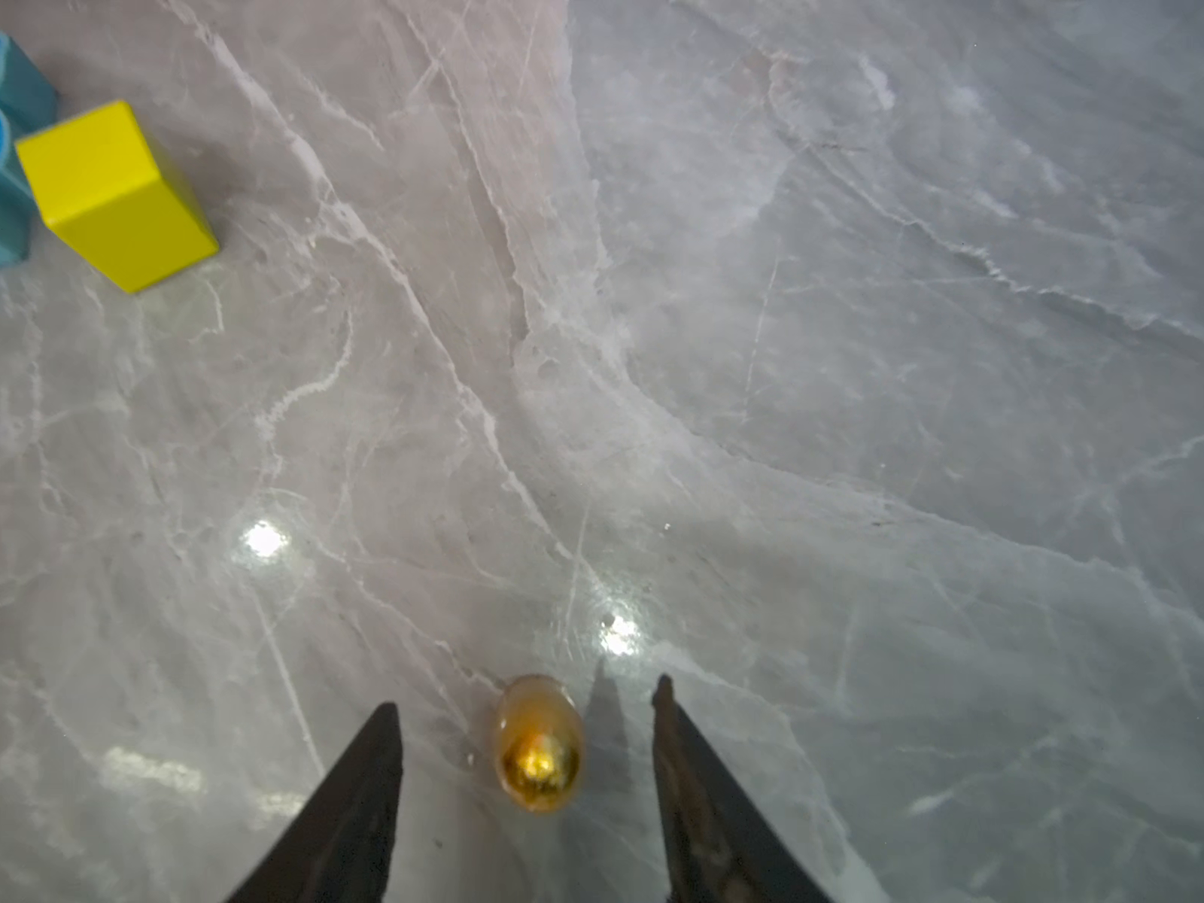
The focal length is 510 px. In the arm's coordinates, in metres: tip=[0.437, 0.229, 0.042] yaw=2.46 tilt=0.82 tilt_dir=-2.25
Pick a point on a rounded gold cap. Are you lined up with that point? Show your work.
Rounded gold cap: at (536, 743)
Where the gripper would land, going straight down: (531, 730)
Offset right in the picture ≈ 0.001 m
Offset up in the picture ≈ -0.001 m
Picture right, in the arm's axes = (cos(yaw), sin(yaw)) = (cos(2.46), sin(2.46)) = (-0.777, 0.630)
Picture up, in the arm's axes = (-sin(yaw), cos(yaw)) = (-0.630, -0.777)
Move = offset right * picture right + offset up * picture up = 0.001 * (-0.777, 0.630) + (-0.001) * (-0.630, -0.777) = (0.000, 0.001) m
Goal = tip + move = (0.437, 0.229) + (0.000, 0.001) = (0.437, 0.230) m
Distance to move = sqrt(0.000^2 + 0.001^2) = 0.001 m
Lined up (within 0.02 m)? 0.001 < 0.02, so yes
